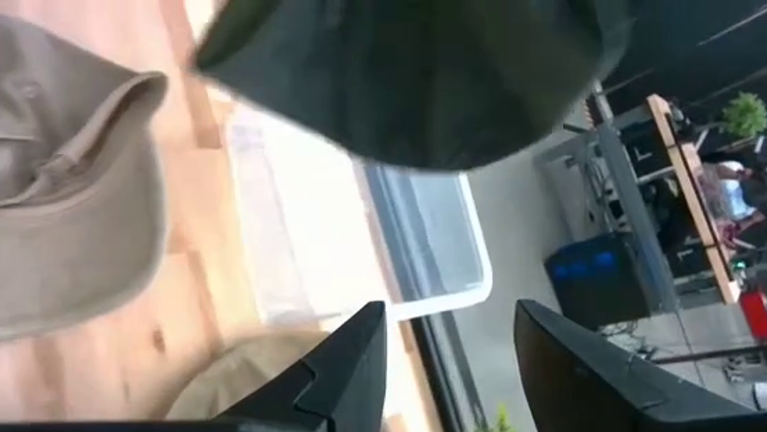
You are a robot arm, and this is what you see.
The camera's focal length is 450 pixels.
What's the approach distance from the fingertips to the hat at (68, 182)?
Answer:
The hat at (68, 182): 21.8 centimetres.
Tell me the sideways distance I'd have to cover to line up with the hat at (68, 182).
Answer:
25.8 centimetres left to line up with the hat at (68, 182).
